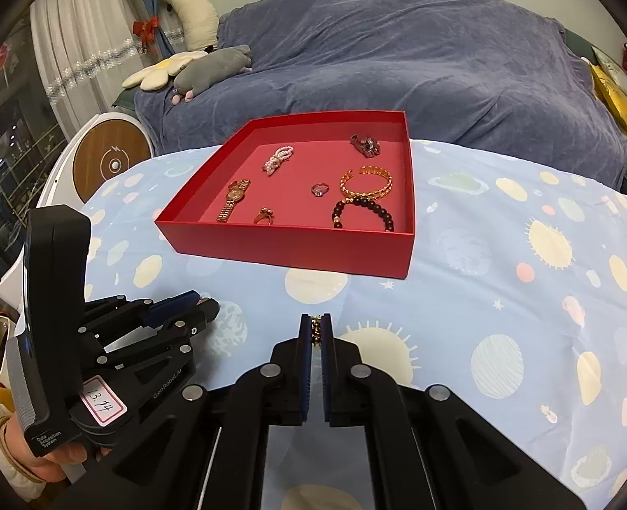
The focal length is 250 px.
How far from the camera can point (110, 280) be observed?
251 mm

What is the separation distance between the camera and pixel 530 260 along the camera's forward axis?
0.171 m

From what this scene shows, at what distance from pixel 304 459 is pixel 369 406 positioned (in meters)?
0.097

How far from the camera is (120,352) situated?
10.2 cm

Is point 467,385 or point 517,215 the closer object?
point 467,385

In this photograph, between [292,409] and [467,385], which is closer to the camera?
[292,409]

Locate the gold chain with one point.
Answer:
[315, 330]

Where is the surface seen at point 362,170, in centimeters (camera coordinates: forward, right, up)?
(28.6, 5.8, 10.0)

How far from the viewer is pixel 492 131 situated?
0.568 meters

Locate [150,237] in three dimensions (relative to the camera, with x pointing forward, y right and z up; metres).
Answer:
(0.290, -0.220, 0.024)

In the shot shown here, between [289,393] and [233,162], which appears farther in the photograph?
[233,162]

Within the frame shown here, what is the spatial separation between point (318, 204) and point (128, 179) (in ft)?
1.470

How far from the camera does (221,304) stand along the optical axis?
0.204 metres

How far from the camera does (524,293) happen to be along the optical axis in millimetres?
156

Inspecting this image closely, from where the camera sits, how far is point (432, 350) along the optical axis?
0.494 feet

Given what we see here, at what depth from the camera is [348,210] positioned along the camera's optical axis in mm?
250

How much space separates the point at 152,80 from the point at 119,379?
140.4cm

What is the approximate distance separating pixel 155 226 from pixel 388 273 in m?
0.306
